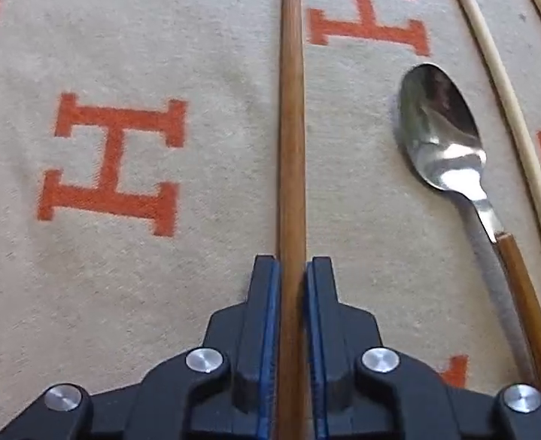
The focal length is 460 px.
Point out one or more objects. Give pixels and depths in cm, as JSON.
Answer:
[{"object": "brown wooden chopstick", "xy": [290, 93], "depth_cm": 14.8}, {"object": "H-patterned cloth", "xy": [6, 93], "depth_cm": 14.3}]

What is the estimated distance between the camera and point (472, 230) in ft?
0.465

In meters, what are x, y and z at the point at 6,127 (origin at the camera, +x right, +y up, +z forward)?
(-0.093, 0.028, 0.140)

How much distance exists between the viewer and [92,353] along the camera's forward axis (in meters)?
0.126

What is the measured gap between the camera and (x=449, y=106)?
5.60 inches

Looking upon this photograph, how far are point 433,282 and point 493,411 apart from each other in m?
0.070

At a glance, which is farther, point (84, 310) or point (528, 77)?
point (528, 77)

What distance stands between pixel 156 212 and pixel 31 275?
0.046 m

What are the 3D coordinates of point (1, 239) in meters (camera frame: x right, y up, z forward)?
(-0.087, -0.009, 0.132)

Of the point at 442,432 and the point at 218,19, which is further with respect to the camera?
the point at 218,19

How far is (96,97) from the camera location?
14.5 centimetres

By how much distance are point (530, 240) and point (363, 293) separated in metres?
0.063

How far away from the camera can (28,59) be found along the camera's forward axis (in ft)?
0.482

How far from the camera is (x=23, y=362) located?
12.3 centimetres

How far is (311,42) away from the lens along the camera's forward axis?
155 mm

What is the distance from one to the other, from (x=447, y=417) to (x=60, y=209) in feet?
0.398

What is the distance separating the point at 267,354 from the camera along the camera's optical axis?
88 mm

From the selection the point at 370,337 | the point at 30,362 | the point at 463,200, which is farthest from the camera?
the point at 463,200
